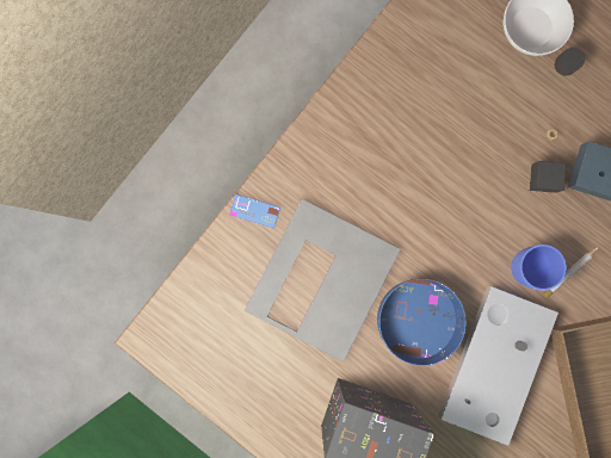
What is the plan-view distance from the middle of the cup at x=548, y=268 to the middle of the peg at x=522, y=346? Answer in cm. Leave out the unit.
10.2

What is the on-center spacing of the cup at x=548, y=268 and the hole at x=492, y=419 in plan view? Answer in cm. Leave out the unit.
20.3

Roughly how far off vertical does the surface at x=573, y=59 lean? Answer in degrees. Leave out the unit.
90

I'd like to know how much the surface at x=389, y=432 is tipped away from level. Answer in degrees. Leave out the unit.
0

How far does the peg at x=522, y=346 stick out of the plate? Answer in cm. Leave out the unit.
1.5

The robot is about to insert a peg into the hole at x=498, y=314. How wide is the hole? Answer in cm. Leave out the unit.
2.8

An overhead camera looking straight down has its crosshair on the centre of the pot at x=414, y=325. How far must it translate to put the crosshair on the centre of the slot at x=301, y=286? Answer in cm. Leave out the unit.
15.8

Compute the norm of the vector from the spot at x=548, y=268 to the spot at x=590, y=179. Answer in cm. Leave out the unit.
12.7

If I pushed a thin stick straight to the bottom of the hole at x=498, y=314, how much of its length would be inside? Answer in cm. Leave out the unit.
1.0

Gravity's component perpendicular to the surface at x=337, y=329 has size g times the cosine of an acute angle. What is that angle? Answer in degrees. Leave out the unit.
0

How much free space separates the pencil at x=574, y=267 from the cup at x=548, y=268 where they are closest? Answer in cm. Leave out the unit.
0.9

